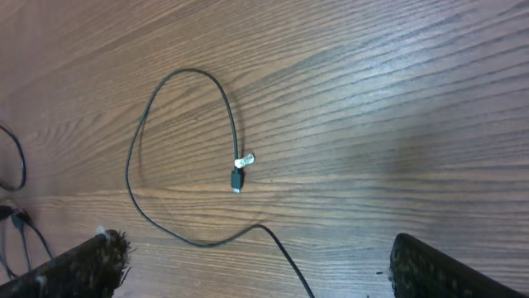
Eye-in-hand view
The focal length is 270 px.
[request] How far is the small plug located at (x=237, y=175) from where the fingertips are (cm)? Return JSON.
[reply] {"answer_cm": 21.0}
